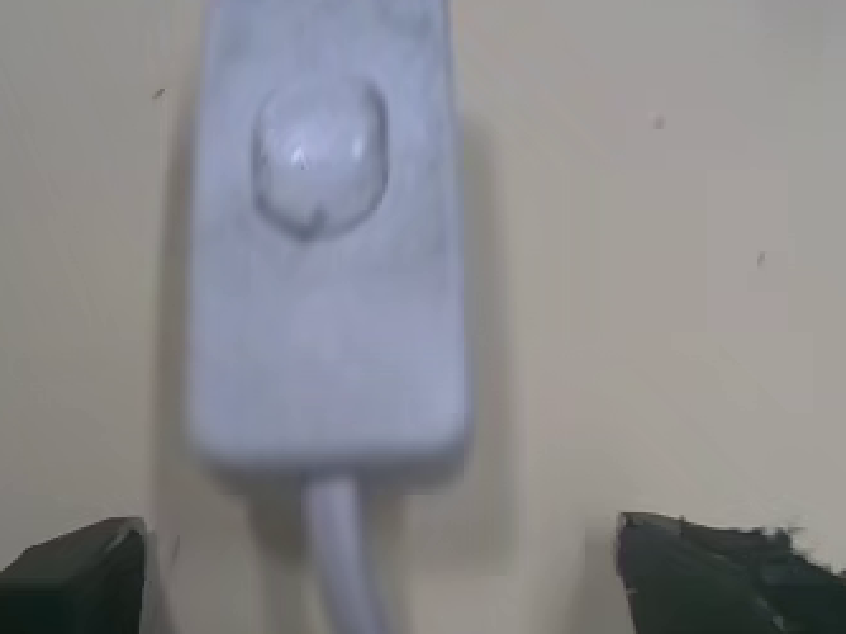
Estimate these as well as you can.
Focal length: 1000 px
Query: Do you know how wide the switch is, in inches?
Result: Roughly 0.5 inches
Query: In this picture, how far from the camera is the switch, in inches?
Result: Roughly 3.6 inches
